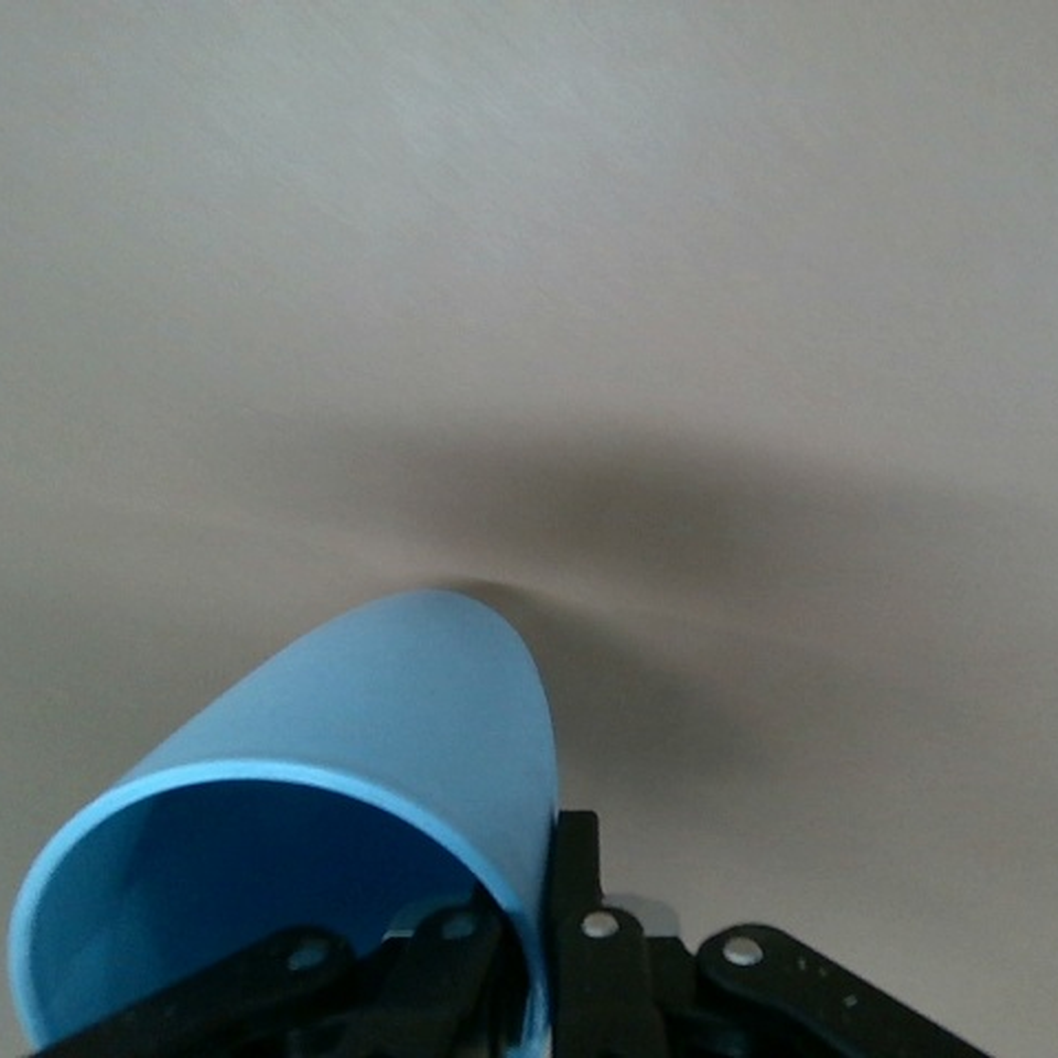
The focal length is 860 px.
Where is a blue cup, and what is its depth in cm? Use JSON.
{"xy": [369, 776], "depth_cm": 11.0}
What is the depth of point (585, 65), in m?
0.212
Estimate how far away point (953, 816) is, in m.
0.291
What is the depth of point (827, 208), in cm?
22.6
